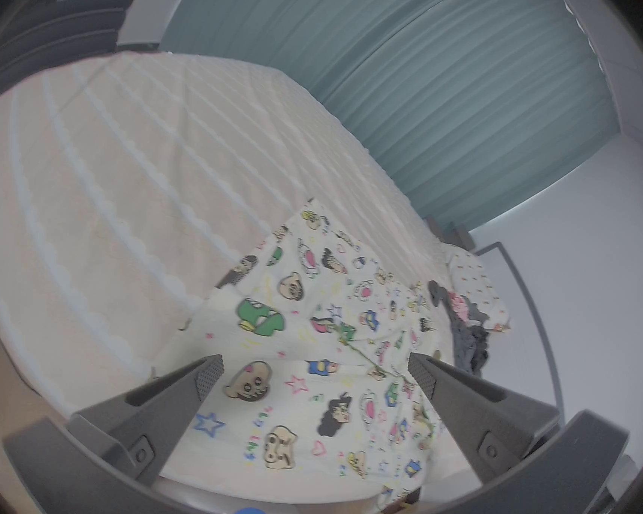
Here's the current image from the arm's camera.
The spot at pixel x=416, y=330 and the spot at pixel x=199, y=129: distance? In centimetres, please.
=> 65.5 centimetres
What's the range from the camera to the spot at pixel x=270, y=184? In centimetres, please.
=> 33.8 centimetres
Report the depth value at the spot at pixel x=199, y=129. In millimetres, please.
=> 276 millimetres
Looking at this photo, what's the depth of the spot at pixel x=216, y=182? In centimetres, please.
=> 25.7 centimetres
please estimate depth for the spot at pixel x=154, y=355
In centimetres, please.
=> 12.3 centimetres
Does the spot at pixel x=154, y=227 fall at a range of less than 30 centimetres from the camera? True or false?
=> true
